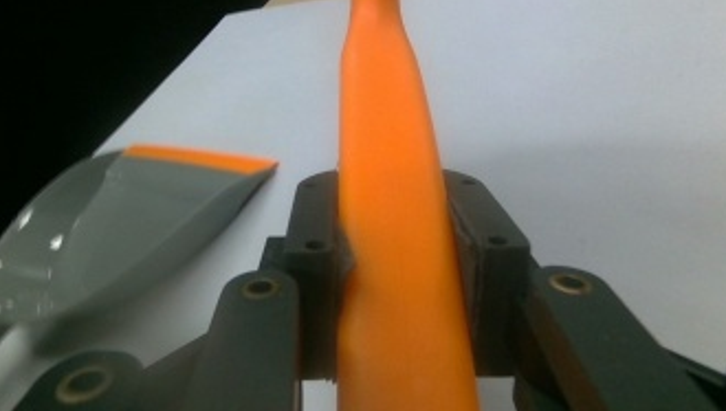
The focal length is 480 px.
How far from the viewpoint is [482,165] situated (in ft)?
0.711

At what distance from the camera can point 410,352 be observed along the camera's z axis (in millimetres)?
76

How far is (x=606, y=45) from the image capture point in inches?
9.09

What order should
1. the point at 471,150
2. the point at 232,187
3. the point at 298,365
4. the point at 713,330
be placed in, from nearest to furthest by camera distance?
the point at 298,365, the point at 713,330, the point at 471,150, the point at 232,187

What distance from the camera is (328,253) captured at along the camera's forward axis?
0.253ft

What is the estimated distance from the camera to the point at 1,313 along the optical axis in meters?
0.249

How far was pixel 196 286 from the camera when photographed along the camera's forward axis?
246 mm

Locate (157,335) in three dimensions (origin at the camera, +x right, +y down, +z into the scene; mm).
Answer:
(-102, 64, 236)

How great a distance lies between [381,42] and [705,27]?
18.2cm

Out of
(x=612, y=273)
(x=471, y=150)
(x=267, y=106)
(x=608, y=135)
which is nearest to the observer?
(x=612, y=273)

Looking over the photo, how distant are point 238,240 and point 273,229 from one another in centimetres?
2.2

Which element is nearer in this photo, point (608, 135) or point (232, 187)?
point (608, 135)

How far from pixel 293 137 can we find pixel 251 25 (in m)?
0.220

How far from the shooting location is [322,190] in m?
0.105

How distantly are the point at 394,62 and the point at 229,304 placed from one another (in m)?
0.067

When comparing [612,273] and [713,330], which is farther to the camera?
[612,273]

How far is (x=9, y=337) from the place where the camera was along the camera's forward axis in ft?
0.950

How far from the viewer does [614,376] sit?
0.054m

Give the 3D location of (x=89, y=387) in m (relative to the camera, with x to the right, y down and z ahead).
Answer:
(-0.035, 0.023, 0.060)

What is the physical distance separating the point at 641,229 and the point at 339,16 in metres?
0.292

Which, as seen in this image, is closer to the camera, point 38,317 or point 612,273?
point 612,273

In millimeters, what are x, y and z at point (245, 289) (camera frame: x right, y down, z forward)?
(-18, 13, 72)

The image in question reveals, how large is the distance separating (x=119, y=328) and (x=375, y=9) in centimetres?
22.2
